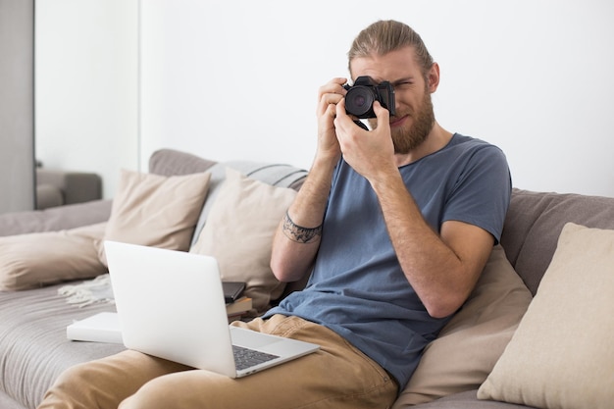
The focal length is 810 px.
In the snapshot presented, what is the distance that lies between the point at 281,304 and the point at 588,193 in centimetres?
84

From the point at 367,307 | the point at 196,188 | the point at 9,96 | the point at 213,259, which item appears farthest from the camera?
the point at 9,96

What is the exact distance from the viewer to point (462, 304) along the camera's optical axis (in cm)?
173

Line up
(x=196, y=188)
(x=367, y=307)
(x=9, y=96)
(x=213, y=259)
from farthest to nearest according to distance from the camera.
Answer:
(x=9, y=96), (x=196, y=188), (x=367, y=307), (x=213, y=259)

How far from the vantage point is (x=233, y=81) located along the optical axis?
3.21m

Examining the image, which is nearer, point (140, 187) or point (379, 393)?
point (379, 393)

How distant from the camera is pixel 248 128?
3152 mm

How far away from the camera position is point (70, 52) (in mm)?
3758

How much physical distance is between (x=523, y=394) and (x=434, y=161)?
56cm

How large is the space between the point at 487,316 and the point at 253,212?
851 mm

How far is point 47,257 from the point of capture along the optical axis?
2592mm

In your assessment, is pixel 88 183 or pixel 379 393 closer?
pixel 379 393

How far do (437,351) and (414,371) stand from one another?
0.07 meters

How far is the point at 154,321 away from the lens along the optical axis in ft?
4.97

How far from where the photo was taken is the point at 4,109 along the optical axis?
369cm

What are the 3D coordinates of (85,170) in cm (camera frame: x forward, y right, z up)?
(386, -105, 16)

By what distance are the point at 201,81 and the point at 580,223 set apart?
6.61 feet

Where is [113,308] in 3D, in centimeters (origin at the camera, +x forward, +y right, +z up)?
(232, -55, -30)

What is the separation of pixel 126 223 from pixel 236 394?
1.41 meters

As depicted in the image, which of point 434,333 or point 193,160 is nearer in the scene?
point 434,333

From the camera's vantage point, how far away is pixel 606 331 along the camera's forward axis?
1.42 metres

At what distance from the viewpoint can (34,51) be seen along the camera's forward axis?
12.2ft

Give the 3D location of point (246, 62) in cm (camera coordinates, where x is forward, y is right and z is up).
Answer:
(314, -23, 55)
